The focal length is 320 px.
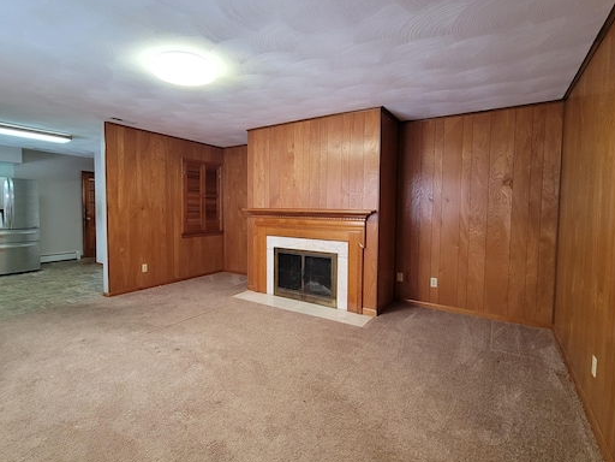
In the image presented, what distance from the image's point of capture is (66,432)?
163 centimetres

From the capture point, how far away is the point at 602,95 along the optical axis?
208cm

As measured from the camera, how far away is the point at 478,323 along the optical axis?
353cm

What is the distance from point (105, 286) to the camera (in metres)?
4.17

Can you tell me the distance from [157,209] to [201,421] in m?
3.69

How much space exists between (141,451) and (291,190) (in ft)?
10.3

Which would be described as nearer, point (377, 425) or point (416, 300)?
point (377, 425)

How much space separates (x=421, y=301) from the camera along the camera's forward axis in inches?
160

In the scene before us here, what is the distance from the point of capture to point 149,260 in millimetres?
4655

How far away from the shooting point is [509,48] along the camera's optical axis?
2236mm

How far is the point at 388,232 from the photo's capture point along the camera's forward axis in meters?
3.90

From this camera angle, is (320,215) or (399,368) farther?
(320,215)

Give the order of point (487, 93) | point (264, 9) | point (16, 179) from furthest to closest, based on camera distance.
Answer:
point (16, 179) → point (487, 93) → point (264, 9)

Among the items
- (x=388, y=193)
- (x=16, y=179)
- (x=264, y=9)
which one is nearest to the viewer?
(x=264, y=9)

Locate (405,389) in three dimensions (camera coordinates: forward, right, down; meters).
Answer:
(2.21, 0.64, 1.05)

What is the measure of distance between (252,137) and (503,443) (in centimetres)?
403

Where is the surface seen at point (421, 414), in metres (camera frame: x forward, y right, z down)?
(1.95, 0.65, 1.07)

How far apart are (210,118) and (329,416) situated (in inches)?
135

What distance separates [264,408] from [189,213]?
13.2ft

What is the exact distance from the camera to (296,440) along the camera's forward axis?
167 centimetres

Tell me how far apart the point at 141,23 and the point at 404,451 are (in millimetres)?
2732

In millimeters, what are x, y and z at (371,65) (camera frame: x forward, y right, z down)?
(2463, 474, -1252)
